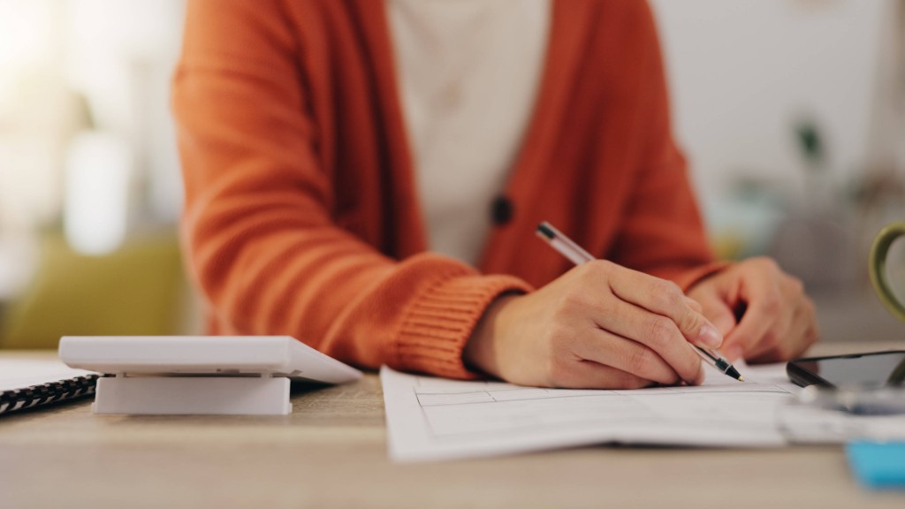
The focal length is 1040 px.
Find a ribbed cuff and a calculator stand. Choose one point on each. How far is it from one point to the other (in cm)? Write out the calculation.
Ribbed cuff: at (448, 322), depth ~ 63.7 cm
Calculator stand: at (193, 396), depth ~ 54.4 cm
Difference in the image plane ~ 13.7 cm
Depth difference = 63.7 - 54.4 = 9.3 cm
Total distance = sqrt(difference in the image plane**2 + depth difference**2) = sqrt(13.7**2 + 9.3**2) = 16.6 cm
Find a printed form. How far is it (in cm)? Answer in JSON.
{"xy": [579, 414], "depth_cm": 49.5}
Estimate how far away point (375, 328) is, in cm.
67.6
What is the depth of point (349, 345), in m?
0.698
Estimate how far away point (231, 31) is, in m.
0.844
